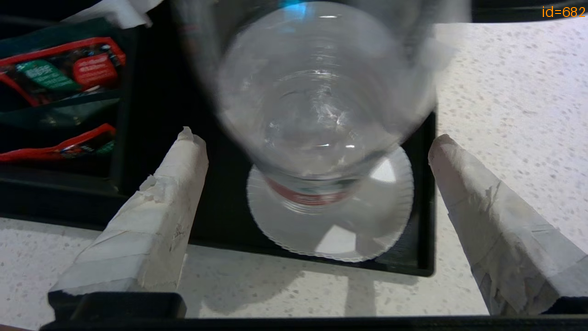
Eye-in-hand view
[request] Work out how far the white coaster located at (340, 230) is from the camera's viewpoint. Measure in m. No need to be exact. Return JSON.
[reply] {"answer_m": 0.18}
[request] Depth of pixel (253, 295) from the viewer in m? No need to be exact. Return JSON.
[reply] {"answer_m": 0.19}
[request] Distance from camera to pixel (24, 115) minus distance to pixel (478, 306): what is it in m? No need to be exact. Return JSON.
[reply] {"answer_m": -0.03}
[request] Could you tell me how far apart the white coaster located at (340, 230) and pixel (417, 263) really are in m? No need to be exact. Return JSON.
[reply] {"answer_m": 0.05}
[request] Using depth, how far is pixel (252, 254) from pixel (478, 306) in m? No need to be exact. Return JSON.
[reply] {"answer_m": 0.14}
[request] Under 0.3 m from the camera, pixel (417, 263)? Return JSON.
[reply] {"answer": true}
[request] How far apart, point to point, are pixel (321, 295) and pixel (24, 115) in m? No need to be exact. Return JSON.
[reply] {"answer_m": 0.19}
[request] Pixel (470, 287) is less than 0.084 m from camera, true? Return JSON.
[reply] {"answer": false}
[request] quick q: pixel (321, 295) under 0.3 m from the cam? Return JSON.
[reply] {"answer": true}
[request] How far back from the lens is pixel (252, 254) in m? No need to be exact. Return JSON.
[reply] {"answer_m": 0.20}
